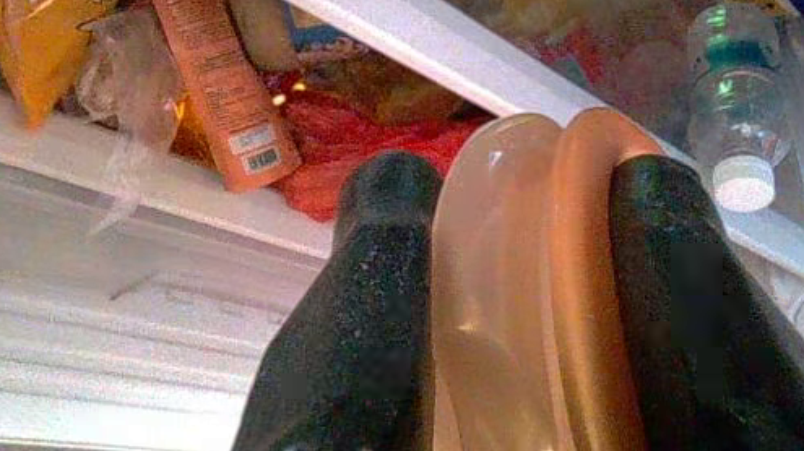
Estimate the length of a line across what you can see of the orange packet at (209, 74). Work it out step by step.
Actual size ≈ 3.6 cm
Edge pixels: (186, 85), (245, 58)
Size in the image = √((245 − 186)² + (85 − 58)²) = 65 px
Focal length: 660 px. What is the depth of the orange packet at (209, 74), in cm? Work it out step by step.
Distance = focal length × actual size / size in the image = 660 × 3.6 / 65 = 36.6 cm
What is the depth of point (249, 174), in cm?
38.1
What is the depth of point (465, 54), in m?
0.261
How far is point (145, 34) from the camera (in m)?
0.341
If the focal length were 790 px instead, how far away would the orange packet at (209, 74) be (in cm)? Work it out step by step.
Distance = focal length × actual size / size in the image = 790 × 3.6 / 65 = 43.8 cm
